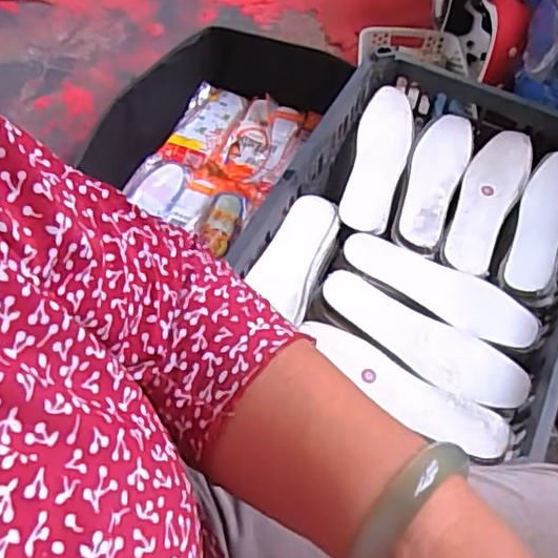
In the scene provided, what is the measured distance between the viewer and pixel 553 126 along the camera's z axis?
2.650 feet

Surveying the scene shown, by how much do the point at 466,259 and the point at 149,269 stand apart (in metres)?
0.532

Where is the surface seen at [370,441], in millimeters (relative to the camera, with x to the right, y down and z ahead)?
(37, 65, 271)

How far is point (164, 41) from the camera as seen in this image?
49.98 inches

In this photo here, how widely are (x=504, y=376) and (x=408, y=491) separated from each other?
45.2cm

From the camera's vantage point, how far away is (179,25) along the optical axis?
138.1cm

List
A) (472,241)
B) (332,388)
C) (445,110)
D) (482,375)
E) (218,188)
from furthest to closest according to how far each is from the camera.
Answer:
(218,188) → (445,110) → (472,241) → (482,375) → (332,388)

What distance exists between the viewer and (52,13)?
1355 millimetres

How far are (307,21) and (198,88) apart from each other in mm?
392

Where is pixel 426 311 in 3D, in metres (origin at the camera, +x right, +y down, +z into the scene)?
(0.161, 0.033, 0.704)

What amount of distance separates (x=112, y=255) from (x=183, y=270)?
2.04 inches

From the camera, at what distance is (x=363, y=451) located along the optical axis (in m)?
0.267

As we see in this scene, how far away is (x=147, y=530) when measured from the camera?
0.798ft

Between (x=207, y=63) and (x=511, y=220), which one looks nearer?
(x=511, y=220)

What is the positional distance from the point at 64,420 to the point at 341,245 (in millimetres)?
559

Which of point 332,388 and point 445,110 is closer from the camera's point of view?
point 332,388

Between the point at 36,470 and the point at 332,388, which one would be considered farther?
the point at 332,388

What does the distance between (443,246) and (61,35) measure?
96.3 cm

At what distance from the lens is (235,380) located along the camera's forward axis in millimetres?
296

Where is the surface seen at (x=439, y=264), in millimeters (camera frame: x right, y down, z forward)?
(188, -20, 746)

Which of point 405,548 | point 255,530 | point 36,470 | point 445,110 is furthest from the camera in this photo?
point 445,110

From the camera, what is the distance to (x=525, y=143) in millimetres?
820

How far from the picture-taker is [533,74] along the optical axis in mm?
973
